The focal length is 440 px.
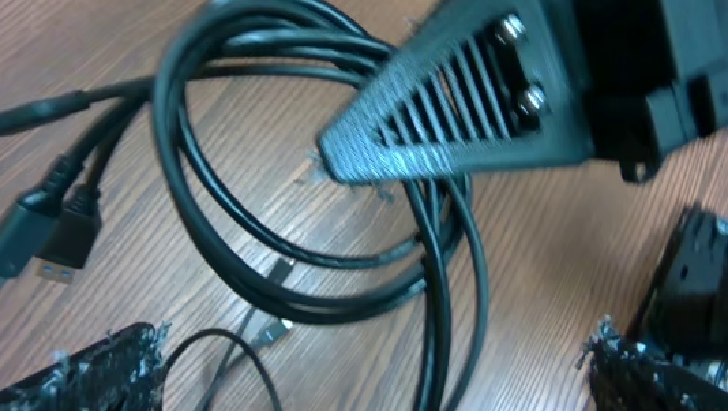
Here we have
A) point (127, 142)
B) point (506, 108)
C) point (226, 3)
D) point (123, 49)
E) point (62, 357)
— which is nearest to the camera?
point (226, 3)

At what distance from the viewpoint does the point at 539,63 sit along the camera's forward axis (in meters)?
0.121

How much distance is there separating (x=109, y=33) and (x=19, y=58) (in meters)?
0.087

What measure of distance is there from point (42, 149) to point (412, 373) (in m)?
0.405

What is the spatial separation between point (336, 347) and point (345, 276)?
0.064 meters

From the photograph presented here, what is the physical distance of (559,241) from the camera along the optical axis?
0.464m

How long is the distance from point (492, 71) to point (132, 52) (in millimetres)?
464

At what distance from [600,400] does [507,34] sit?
0.305ft

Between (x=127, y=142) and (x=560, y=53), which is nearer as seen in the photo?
(x=560, y=53)

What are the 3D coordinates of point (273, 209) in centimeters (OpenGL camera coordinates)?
(-8.8, -0.4, -43.6)

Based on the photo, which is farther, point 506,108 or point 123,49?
point 123,49

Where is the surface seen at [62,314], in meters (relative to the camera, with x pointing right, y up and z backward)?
(-0.255, -0.092, -0.385)

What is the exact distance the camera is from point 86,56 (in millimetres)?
465

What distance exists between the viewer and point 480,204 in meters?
0.466

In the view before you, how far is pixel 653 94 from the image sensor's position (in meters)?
0.108

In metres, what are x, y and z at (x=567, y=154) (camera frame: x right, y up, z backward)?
(0.061, 0.015, -0.130)

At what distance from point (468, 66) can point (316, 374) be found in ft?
1.102

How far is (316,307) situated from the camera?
0.133 meters

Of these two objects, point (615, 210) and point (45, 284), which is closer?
point (45, 284)

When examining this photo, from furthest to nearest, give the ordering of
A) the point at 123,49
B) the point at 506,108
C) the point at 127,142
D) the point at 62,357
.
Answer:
1. the point at 123,49
2. the point at 127,142
3. the point at 62,357
4. the point at 506,108

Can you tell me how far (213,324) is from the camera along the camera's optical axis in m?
0.397

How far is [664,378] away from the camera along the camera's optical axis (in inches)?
2.83

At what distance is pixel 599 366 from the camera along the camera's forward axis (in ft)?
0.302
